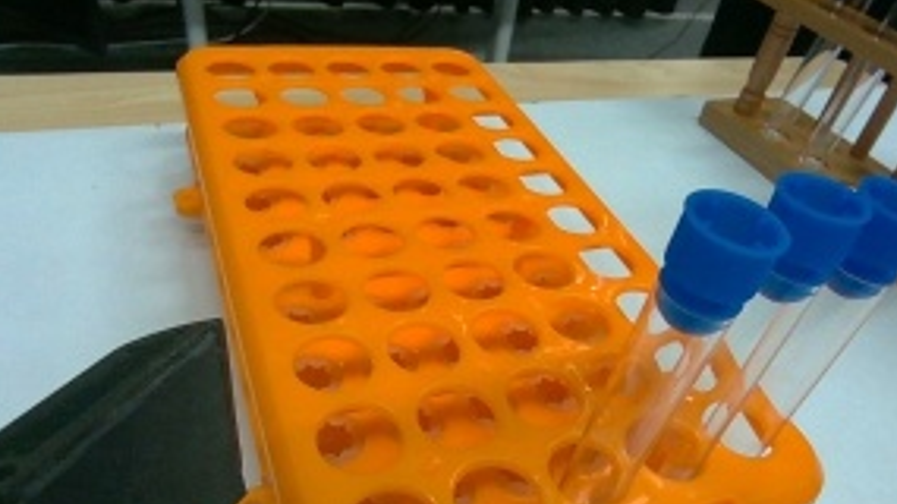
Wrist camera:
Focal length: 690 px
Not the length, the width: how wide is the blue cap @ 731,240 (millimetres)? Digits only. 14
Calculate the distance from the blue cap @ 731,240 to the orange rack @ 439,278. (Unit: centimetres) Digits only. 10.1
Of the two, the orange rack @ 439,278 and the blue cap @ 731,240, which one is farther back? orange rack
